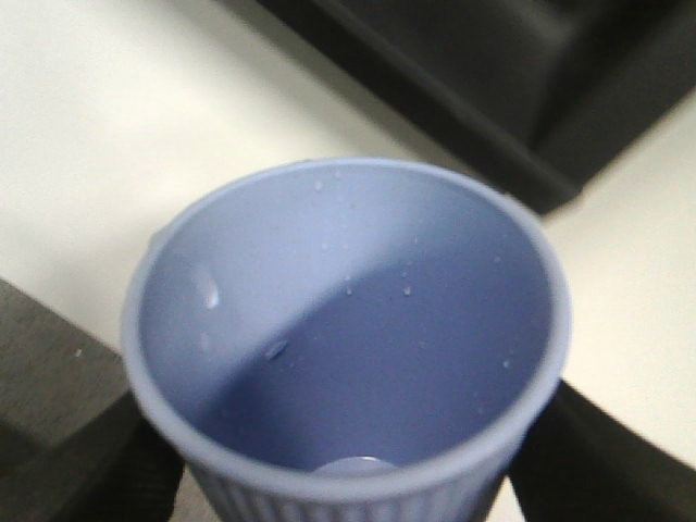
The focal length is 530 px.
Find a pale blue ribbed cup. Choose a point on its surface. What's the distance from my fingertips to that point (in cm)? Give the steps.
Where the fingertips would meet: at (355, 394), depth ≈ 11.7 cm
Pale blue ribbed cup: at (346, 326), depth ≈ 15.9 cm
Forward = object depth − fingertip depth = 15.9 − 11.7 = 4.2 cm
Right of the fingertips ≈ -0.2 cm
Down from the fingertips ≈ -0.9 cm
Total distance = √(forward² + right² + down²) = √(4.2² + (-0.2)² + (-0.9)²) = 4.3 cm
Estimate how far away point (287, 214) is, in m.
0.14
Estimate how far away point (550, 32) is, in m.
0.29
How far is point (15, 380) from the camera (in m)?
0.37
